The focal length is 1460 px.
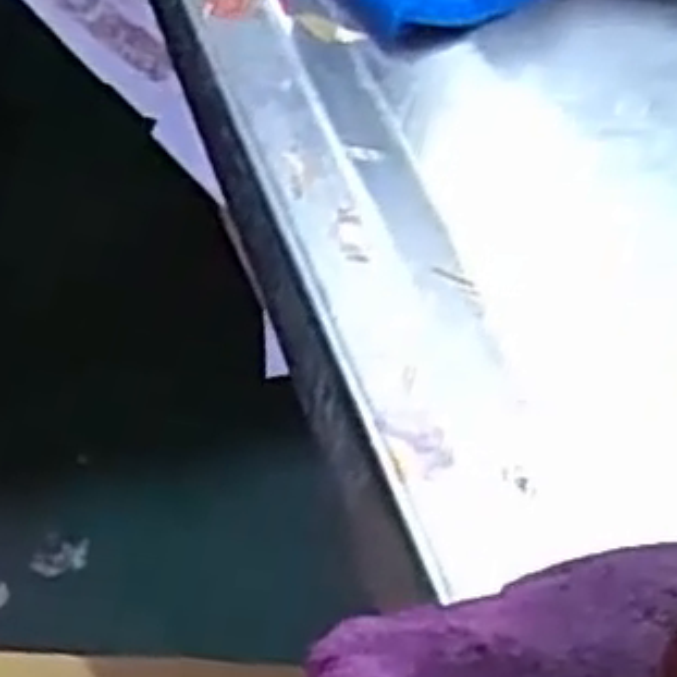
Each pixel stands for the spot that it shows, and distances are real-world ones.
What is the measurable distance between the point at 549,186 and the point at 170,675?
18.5 cm

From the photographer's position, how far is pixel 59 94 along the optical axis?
1123 millimetres

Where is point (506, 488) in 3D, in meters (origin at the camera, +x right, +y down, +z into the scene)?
(0.038, 0.034, 0.335)

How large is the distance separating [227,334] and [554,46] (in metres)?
0.82

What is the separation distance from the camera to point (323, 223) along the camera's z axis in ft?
1.26

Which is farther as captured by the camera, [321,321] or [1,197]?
[1,197]

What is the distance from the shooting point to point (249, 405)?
1282 millimetres

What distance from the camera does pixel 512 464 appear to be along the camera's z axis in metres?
0.34

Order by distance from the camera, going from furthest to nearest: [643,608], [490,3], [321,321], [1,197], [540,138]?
1. [1,197]
2. [490,3]
3. [540,138]
4. [321,321]
5. [643,608]

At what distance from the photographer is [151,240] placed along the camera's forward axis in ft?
3.98

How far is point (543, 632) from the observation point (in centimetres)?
25.6

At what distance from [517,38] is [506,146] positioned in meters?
0.06

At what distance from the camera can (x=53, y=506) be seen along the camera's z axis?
1287 mm

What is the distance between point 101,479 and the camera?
4.203 ft

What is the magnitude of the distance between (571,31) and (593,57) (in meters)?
0.02

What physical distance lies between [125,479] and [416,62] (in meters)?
0.88

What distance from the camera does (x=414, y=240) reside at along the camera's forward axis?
38.5 cm

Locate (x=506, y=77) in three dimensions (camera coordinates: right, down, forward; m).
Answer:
(0.050, -0.078, 0.438)

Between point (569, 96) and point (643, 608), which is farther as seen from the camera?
point (569, 96)

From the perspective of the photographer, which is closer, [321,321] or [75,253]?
[321,321]

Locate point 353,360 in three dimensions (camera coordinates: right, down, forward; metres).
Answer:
(0.004, 0.005, 0.354)

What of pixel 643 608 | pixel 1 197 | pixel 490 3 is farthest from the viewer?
pixel 1 197

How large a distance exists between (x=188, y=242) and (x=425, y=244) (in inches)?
33.22
